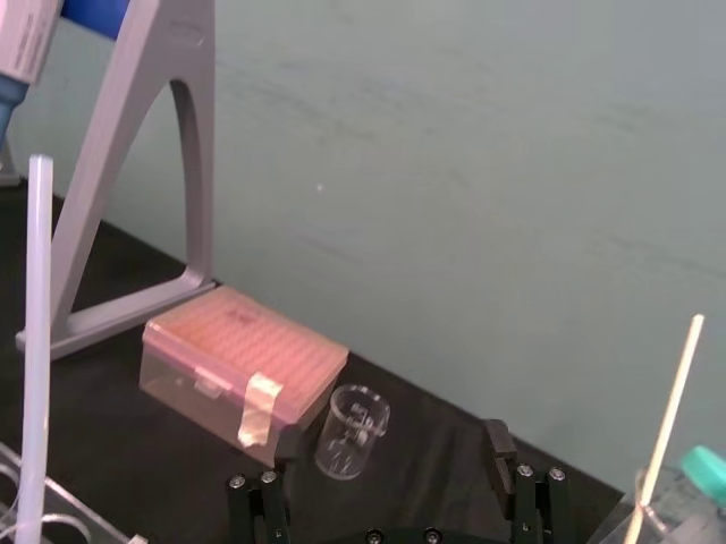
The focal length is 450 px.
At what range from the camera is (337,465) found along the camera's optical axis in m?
0.292

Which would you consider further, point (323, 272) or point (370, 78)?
point (323, 272)

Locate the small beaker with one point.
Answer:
(352, 431)

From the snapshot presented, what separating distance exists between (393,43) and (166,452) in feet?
1.837

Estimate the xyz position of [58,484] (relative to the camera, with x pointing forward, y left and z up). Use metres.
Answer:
(0.231, 0.161, -0.107)

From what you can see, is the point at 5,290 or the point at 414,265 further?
the point at 414,265

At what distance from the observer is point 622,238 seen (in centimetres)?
56.9

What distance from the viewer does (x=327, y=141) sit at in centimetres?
67.0

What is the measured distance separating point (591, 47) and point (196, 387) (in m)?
0.562

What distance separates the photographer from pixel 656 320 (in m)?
0.581

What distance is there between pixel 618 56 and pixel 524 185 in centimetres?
17.7

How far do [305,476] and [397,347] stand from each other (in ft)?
1.482

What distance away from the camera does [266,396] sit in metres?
0.265

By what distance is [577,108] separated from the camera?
546 mm

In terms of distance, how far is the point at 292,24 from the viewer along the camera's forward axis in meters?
0.638

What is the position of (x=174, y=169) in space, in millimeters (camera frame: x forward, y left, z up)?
(773, 336, 191)

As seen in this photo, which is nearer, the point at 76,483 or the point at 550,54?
the point at 76,483

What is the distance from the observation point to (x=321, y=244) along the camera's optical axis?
0.723 meters
